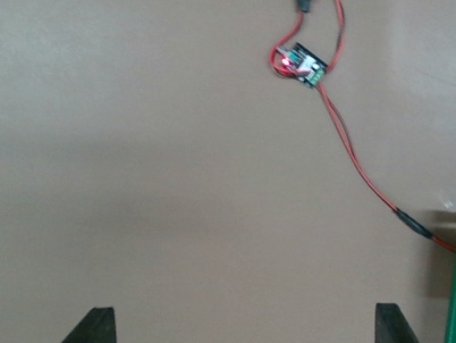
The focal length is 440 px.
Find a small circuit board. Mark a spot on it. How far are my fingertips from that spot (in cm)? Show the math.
Where the fingertips would meet: at (248, 315), depth ≈ 16.4 cm
Small circuit board: at (311, 67), depth ≈ 53.6 cm
Forward = object depth - fingertip depth = 53.6 - 16.4 = 37.2 cm
Right of the fingertips ≈ 5.4 cm
Down from the fingertips ≈ -16.2 cm
Distance = √(forward² + right² + down²) = √(37.2² + 5.4² + (-16.2)²) = 40.9 cm
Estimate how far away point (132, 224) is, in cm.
57.2
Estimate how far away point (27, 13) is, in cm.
54.2
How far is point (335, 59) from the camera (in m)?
0.544
